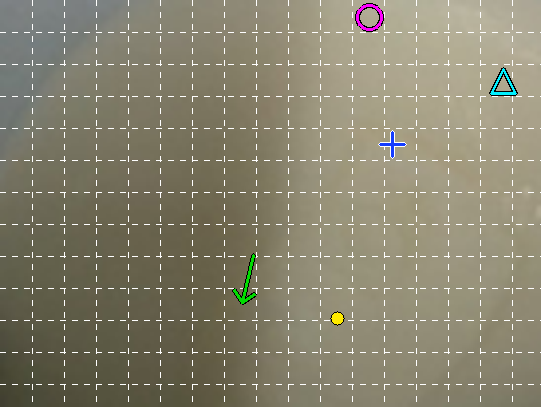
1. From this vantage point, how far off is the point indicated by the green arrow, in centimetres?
7.0 cm.
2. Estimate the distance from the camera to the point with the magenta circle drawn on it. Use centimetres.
6.9 cm.
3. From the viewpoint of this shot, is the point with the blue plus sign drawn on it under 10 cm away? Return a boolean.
True
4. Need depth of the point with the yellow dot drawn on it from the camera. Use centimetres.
7.0 cm.
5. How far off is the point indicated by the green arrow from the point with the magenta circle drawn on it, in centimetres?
2.5 cm.
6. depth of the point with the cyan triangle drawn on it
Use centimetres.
6.9 cm.
